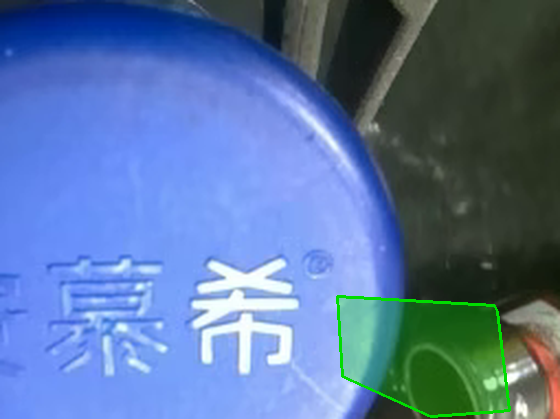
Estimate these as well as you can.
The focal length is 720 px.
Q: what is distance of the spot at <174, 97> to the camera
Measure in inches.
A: 2.4in
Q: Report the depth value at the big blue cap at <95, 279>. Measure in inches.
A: 2.6in
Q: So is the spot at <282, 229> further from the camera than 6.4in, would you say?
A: no
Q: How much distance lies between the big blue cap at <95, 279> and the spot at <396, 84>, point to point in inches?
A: 8.3in
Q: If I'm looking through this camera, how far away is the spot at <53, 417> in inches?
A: 2.8in
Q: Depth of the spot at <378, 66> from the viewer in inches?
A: 3.7in
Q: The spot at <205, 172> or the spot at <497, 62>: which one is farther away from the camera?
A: the spot at <497, 62>
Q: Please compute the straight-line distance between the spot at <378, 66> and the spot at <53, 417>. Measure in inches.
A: 2.3in
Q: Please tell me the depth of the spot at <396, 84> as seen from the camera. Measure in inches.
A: 10.3in
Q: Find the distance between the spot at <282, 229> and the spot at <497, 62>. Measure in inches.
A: 8.8in
